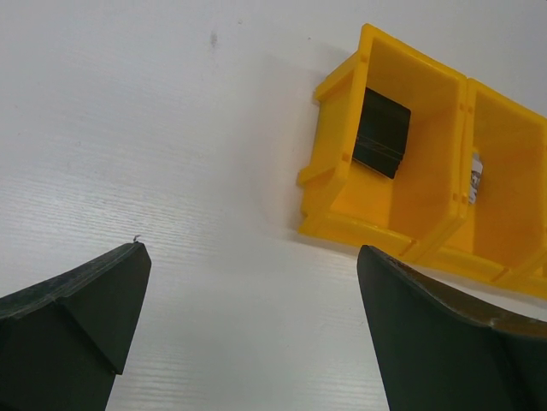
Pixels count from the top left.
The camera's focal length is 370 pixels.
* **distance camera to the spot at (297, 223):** 34.5 cm
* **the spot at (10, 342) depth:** 6.9 cm
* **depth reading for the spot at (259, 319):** 31.4 cm
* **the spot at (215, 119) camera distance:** 33.1 cm
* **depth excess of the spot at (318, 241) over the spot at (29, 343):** 27.5 cm
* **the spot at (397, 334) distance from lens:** 10.4 cm
